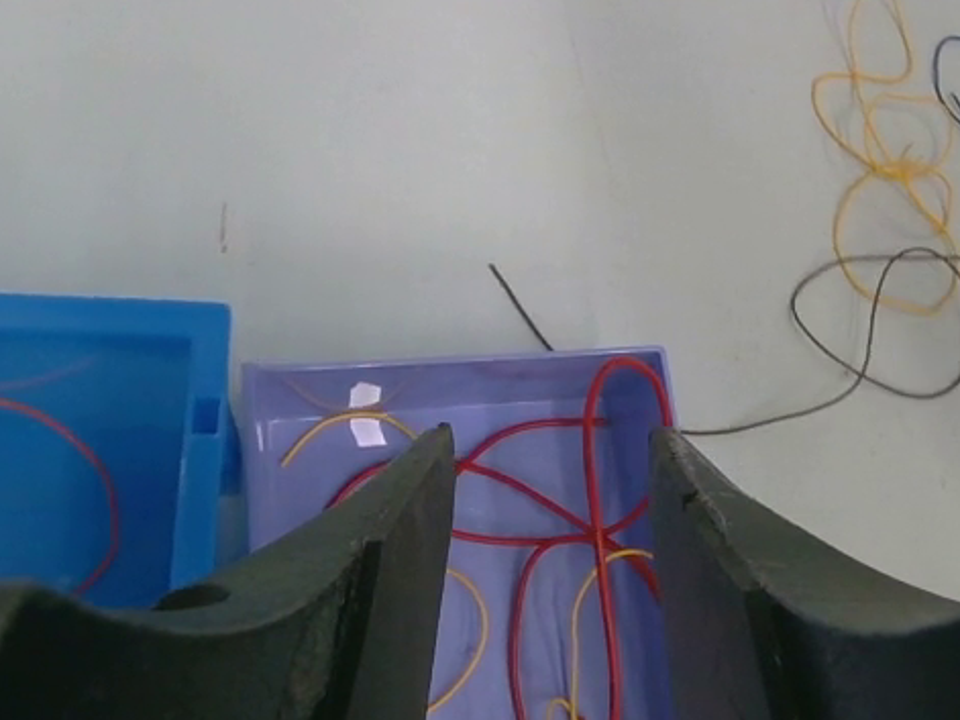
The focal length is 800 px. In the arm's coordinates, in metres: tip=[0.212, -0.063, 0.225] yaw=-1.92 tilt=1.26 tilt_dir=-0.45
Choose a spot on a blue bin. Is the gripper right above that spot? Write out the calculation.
Blue bin: at (5, 498)
Where the gripper would land: (410, 562)
Offset right in the image ≈ -0.157 m
Offset up in the image ≈ 0.020 m
Image right, in the arm's axes = (cos(yaw), sin(yaw)) = (cos(-1.92), sin(-1.92)) = (-0.342, -0.940)
Image up, in the arm's axes = (-sin(yaw), cos(yaw)) = (0.940, -0.342)
Move = offset right * image right + offset up * image up = -0.157 * (-0.342, -0.940) + 0.020 * (0.940, -0.342) = (0.072, 0.141) m
New position = tip + move = (0.212, -0.063) + (0.072, 0.141) = (0.284, 0.078) m
Distance to move = sqrt(0.072^2 + 0.141^2) = 0.158 m
Lined up (within 0.02 m)? 0.158 >= 0.02, so no
